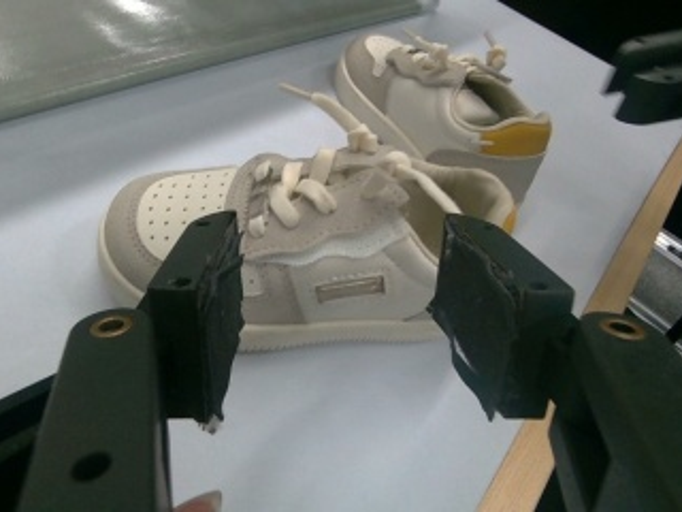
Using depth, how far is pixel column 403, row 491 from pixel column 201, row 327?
About 13.1 cm
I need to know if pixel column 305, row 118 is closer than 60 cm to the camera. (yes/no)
Yes
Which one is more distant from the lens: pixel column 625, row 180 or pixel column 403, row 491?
Pixel column 625, row 180
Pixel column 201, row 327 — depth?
About 7.6 cm
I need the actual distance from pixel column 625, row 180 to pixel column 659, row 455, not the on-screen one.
About 38.2 cm
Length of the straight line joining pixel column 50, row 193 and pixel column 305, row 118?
About 15.5 cm
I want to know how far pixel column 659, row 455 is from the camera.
About 5.2 cm
